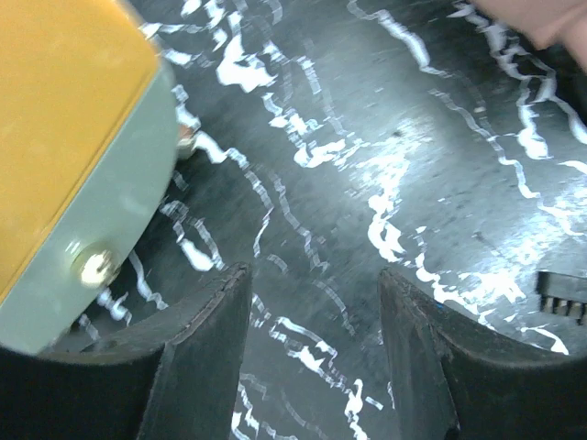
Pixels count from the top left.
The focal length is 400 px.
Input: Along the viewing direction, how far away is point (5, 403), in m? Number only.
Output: 0.039
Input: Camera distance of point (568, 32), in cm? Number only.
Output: 15.9
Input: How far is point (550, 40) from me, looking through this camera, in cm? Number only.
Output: 17.6
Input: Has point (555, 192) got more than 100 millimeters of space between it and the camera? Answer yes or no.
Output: Yes
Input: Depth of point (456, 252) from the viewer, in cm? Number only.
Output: 20.6
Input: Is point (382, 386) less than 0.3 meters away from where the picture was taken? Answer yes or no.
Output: Yes
